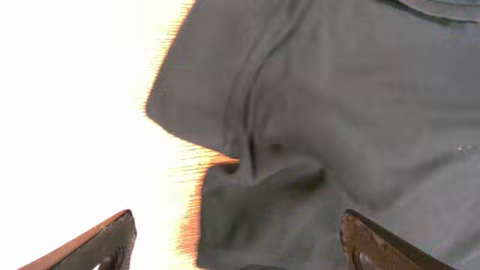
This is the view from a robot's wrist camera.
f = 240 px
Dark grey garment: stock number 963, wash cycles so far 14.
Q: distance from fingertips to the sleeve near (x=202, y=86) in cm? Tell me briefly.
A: It measures 12 cm.
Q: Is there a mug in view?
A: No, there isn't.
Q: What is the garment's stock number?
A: 963
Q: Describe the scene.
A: A dark grey garment, which looks like a short-sleeved shirt, lies on a surface that is mostly blown out to white, with some orange-brown showing near the fabric. The tips of the gripper's two fingers show at the bottom edge of the view.
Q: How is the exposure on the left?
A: Overexposed, washed out to white.
